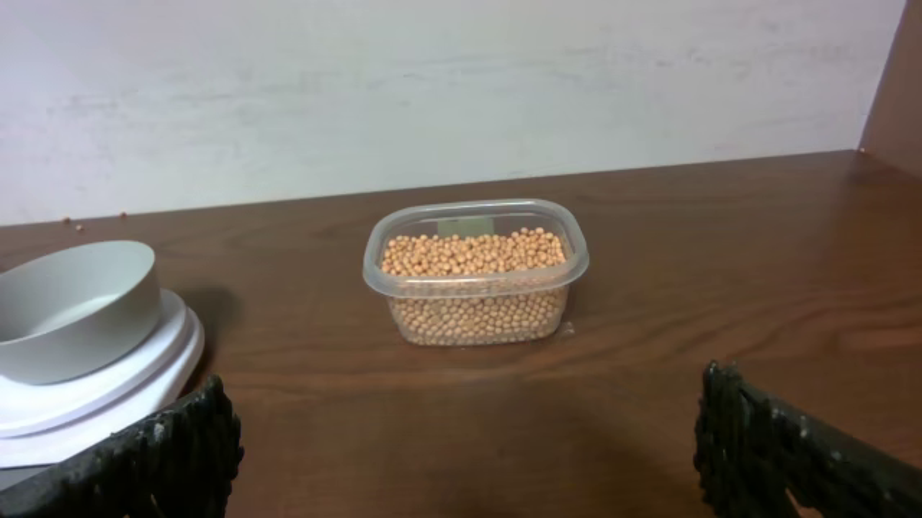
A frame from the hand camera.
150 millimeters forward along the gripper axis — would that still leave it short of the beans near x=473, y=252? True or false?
True
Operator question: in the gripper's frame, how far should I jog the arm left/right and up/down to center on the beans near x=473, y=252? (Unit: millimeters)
Right: 11 millimeters, down: 76 millimeters
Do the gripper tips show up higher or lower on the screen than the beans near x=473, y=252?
Lower
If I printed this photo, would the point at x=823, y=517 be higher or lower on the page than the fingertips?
Lower
